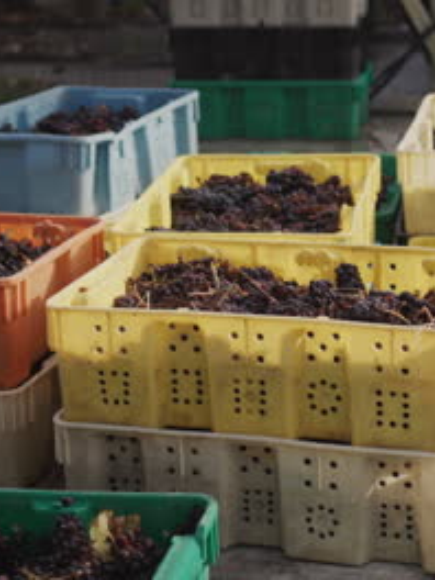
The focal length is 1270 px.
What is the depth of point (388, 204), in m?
4.79
